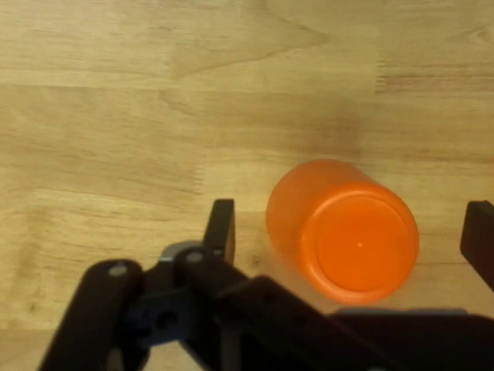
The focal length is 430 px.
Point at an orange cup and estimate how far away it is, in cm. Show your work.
Location: (340, 222)
Edge pixels: (302, 272), (383, 186)
Apparent span = √((383 − 302)² + (272 − 186)²) = 118 px
Physical span ≈ 5.4 cm
Depth = focal length × physical span / apparent span = 430 × 5.4 / 118 = 19.7 cm
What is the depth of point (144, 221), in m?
0.27
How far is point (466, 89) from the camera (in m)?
0.28
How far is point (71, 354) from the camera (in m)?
0.08
